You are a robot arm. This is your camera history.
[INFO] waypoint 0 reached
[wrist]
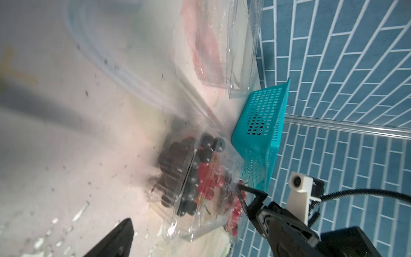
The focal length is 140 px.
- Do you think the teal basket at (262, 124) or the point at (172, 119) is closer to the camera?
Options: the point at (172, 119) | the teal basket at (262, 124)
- the point at (172, 119)
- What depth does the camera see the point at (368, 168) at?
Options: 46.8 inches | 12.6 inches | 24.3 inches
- 24.3 inches
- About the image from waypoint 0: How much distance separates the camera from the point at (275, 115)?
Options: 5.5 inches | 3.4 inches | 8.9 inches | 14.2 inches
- 14.2 inches
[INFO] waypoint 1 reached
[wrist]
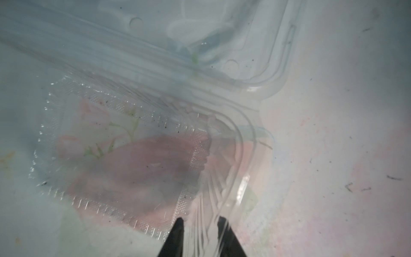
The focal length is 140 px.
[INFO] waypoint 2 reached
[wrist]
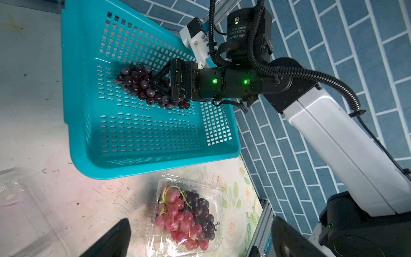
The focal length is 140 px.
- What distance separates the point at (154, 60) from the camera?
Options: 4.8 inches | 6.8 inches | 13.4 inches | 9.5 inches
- 13.4 inches
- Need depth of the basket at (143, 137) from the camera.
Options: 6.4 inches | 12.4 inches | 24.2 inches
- 12.4 inches
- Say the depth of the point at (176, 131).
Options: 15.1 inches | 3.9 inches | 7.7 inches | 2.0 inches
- 15.1 inches
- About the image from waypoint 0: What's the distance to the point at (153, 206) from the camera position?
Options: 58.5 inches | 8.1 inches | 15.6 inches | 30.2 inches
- 8.1 inches
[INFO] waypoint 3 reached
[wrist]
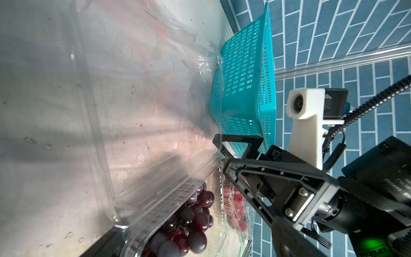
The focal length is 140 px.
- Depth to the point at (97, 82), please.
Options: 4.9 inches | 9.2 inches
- 4.9 inches
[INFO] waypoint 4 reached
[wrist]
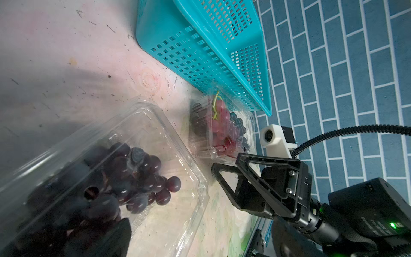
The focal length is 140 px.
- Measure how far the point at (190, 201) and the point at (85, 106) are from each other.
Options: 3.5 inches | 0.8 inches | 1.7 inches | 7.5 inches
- 7.5 inches
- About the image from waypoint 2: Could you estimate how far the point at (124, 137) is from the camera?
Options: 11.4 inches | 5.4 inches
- 11.4 inches
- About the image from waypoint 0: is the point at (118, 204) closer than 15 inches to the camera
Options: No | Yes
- Yes
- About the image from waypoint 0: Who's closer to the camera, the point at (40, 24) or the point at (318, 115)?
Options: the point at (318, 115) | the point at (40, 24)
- the point at (40, 24)
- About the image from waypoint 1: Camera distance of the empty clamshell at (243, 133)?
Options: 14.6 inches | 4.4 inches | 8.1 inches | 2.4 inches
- 4.4 inches
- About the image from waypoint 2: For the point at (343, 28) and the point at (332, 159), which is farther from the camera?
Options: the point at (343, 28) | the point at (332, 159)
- the point at (343, 28)
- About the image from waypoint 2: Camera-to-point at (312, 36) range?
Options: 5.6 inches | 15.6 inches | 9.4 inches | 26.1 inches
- 15.6 inches
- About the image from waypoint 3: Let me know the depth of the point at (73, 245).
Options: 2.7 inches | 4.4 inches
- 4.4 inches
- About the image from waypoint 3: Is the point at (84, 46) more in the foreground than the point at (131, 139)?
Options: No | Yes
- Yes
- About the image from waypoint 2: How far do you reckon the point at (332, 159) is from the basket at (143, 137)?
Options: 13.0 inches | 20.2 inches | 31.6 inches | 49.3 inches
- 13.0 inches
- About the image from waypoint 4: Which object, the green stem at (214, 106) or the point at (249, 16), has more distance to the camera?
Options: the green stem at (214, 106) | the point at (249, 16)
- the point at (249, 16)
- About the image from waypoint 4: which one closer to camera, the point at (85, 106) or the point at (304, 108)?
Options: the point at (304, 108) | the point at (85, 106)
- the point at (85, 106)
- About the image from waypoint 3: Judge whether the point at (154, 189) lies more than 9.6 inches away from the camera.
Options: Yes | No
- No
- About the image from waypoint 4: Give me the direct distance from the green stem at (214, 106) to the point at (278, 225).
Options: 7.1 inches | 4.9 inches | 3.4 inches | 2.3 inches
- 7.1 inches
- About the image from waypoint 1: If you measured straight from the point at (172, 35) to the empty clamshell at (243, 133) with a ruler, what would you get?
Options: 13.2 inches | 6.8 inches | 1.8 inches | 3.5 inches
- 3.5 inches
